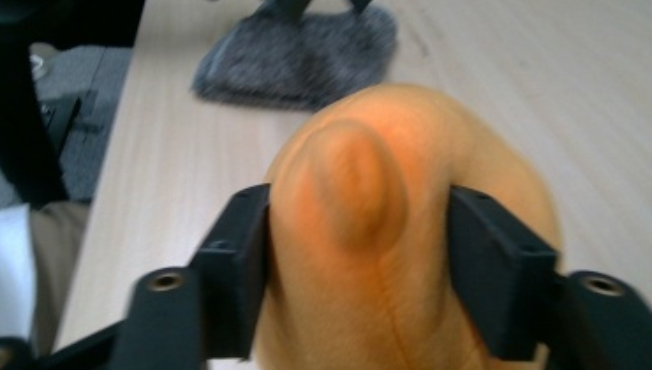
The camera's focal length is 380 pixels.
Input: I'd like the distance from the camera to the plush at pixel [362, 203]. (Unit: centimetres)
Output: 8.6
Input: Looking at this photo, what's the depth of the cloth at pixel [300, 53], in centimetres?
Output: 27.5
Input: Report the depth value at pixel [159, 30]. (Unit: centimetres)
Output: 37.0
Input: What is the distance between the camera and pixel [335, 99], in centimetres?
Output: 27.5
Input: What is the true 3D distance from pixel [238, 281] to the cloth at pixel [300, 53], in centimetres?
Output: 23.3
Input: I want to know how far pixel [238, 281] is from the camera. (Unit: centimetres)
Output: 7.1
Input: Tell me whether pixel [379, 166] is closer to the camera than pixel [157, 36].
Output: Yes.
